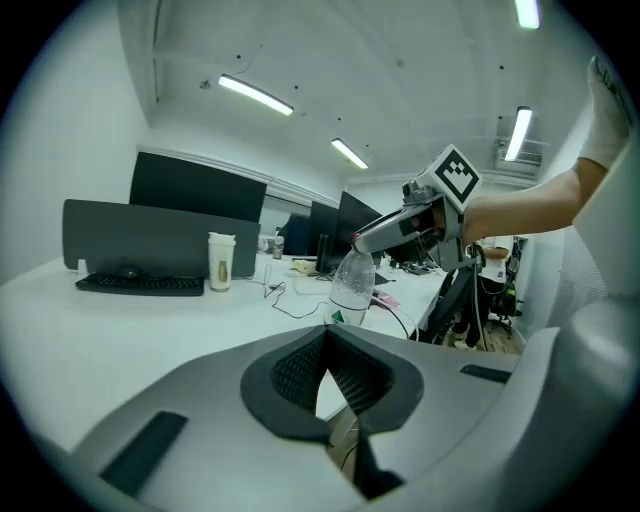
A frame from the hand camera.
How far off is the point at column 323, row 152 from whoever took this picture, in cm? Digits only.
357.0

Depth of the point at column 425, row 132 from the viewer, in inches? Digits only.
85.7

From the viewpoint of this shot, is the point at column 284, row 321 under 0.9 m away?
yep

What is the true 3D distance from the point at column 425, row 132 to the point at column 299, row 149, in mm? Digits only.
2823

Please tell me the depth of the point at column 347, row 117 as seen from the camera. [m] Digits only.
2.344

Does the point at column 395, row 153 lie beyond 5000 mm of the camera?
nope

